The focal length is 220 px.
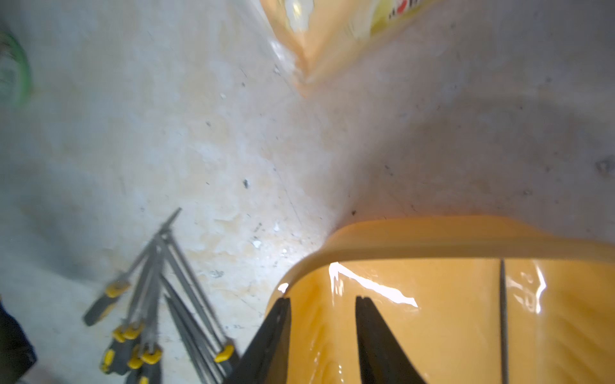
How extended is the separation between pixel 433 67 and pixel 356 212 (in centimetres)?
9.4

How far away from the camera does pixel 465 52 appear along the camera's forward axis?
0.120 m

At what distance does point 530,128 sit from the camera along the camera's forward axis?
4.66 inches

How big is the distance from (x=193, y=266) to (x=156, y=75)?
15.5 centimetres

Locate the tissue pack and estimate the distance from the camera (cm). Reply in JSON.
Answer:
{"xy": [332, 36], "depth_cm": 10.1}

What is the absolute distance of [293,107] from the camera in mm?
149

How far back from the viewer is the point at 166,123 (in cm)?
17.9

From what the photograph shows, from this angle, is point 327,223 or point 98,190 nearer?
point 327,223

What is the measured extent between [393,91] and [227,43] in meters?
0.121

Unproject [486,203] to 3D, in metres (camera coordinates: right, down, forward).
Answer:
(0.102, 0.009, 0.129)

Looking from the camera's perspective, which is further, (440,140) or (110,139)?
(110,139)

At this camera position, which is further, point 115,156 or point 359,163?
point 115,156

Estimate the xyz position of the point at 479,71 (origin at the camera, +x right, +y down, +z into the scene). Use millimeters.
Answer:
(91, -60, 120)

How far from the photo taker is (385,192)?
143 mm

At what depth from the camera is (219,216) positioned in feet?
0.592

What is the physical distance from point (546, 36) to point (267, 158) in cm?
17.1

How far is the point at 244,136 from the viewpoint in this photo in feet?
0.533

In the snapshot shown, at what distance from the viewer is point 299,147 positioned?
15.3cm
